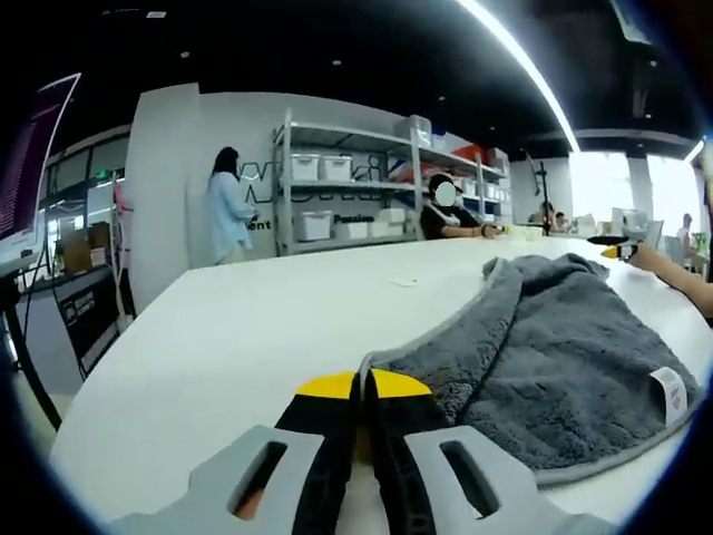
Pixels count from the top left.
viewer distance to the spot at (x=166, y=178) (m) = 1.57
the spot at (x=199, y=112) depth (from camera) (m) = 1.67
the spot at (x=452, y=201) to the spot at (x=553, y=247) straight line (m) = 1.02
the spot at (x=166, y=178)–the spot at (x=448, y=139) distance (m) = 4.38
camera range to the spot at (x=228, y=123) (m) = 1.92
